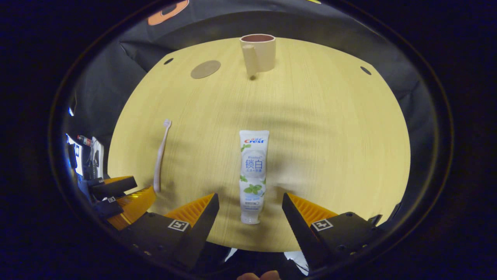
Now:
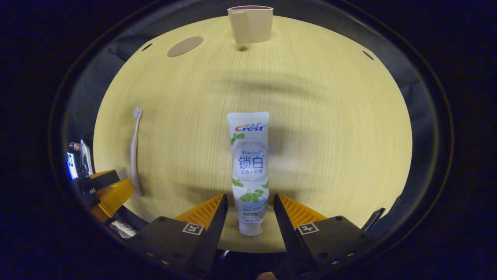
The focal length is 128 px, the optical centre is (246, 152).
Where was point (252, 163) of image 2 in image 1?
[255, 164]
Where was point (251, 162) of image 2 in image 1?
[254, 163]
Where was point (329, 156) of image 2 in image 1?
[316, 163]
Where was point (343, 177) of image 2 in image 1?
[330, 181]
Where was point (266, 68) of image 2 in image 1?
[269, 96]
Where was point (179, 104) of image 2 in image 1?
[203, 120]
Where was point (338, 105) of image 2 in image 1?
[326, 123]
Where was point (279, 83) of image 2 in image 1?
[278, 108]
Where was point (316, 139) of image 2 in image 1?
[305, 150]
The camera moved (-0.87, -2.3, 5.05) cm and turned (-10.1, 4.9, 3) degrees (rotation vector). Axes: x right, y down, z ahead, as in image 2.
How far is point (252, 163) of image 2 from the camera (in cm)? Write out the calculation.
In image 1: (255, 164)
Lens distortion: small
With the camera's turn undone = (255, 164) rotated by (10.1, -4.9, -3) degrees = (244, 141)
Disparity in y = 141 − 163 = -22 px
Pixels from centre = 141 − 152 = -11 px
Depth = (focal length × move down − pixels from centre × move ahead) ÷ disparity = (128 × (-2.3) − (-11) × 5.05) ÷ (-22) = (-294.4 − (-55.55)) ÷ (-22) = -238.85 ÷ (-22) = 10.9 cm
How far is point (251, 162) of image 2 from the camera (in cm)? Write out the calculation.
In image 1: (254, 163)
Lens distortion: small
With the camera's turn undone = (254, 163) rotated by (10.1, -4.9, -3) degrees = (243, 140)
Disparity in y = 140 − 162 = -22 px
Pixels from centre = 140 − 152 = -12 px
Depth = (focal length × move down − pixels from centre × move ahead) ÷ disparity = (128 × (-2.3) − (-12) × 5.05) ÷ (-22) = (-294.4 − (-60.6)) ÷ (-22) = -233.8 ÷ (-22) = 10.6 cm
